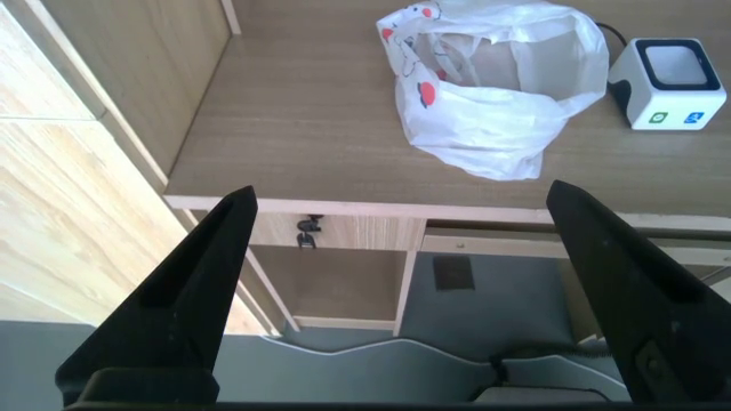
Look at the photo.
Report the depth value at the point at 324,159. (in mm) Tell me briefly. The distance from the camera to the point at 324,159 is 462 mm.
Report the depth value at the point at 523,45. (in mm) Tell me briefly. The distance from the camera to the point at 523,45 is 560 mm.
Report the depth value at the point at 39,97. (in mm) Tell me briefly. The distance from the camera to the point at 39,97 is 329 mm.
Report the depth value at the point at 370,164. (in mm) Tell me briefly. The distance from the camera to the point at 370,164 is 457 mm.
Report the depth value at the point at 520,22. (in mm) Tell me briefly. The distance from the camera to the point at 520,22 is 516 mm.
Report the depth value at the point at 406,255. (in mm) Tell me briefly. The distance from the camera to the point at 406,255 is 626 mm.
